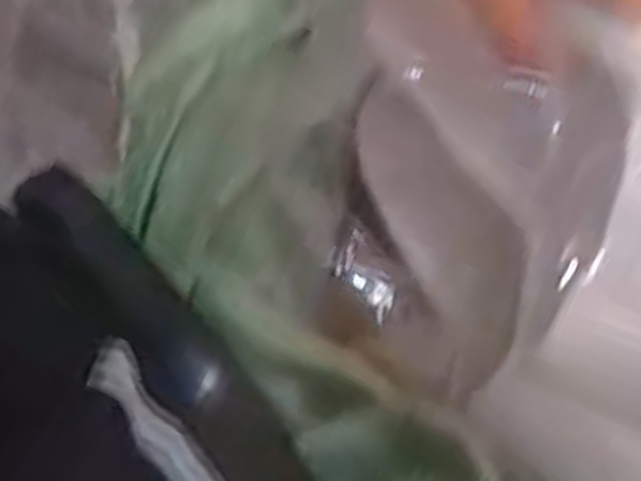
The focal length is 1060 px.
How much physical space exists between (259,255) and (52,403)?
1.105 ft

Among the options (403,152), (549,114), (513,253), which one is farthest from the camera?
(403,152)

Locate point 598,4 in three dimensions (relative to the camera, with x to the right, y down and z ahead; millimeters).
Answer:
(100, -85, 375)

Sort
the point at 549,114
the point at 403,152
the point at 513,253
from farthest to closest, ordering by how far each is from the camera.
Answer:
the point at 403,152, the point at 513,253, the point at 549,114

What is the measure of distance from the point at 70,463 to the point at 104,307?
93mm

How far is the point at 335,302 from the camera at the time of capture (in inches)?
31.26

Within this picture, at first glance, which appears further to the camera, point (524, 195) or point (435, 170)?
point (435, 170)

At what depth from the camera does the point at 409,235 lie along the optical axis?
1.813ft

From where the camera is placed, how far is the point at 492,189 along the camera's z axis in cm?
43.9

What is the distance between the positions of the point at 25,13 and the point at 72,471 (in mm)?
1000

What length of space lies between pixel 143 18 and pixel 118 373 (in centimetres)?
90.9

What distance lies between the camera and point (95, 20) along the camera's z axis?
4.441ft

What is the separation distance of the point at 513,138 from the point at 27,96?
103.9 cm

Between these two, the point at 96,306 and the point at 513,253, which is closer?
the point at 513,253

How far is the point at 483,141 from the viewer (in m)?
0.430

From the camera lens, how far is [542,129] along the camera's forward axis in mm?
404

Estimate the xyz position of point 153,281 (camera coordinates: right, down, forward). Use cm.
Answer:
(-9.4, 2.3, 61.2)

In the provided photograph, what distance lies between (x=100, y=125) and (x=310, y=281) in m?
0.625

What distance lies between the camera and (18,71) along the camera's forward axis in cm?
135.4

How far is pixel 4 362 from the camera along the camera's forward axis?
48.8 centimetres

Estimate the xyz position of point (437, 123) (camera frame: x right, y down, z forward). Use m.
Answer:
(0.050, -0.050, 0.453)

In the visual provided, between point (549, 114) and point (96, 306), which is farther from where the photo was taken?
point (96, 306)

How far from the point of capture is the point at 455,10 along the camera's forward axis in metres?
0.402
